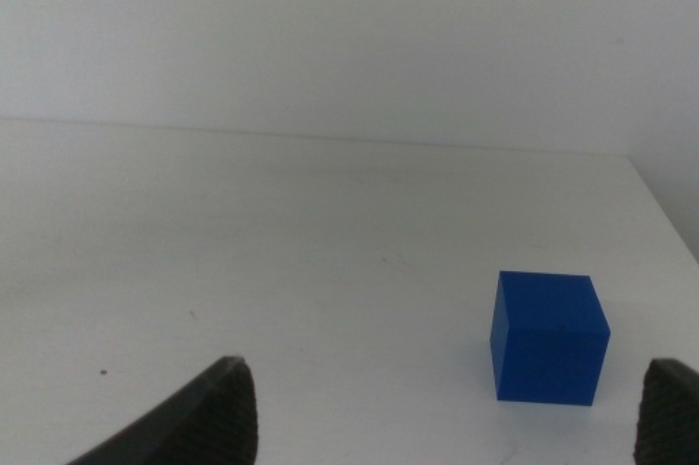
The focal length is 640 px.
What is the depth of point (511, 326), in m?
0.316
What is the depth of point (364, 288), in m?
0.425
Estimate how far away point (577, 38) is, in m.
0.604
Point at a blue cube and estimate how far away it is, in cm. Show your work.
Pixel: (550, 335)
Endpoints: (545, 402), (554, 273)
Size in the image = sqrt((554 - 545)^2 + (402 - 273)^2) = 129 px
Physical size ≈ 7.0 cm
Distance from the camera = focal length * physical size / size in the image = 640 * 7.0 / 129 = 34.7 cm
